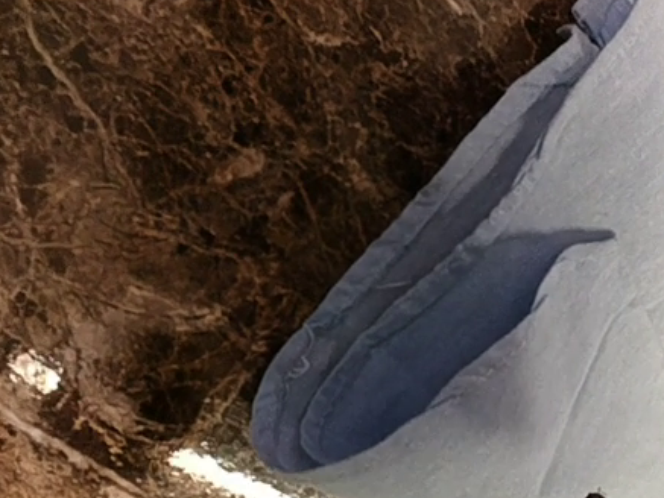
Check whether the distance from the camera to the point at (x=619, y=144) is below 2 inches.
No
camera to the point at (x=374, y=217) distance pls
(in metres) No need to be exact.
0.12 metres
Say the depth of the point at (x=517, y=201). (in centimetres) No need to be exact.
11 centimetres
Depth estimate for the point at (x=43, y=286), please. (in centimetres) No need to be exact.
10 centimetres
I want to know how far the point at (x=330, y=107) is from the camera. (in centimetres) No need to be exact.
11 centimetres
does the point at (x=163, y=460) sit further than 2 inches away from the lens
Yes
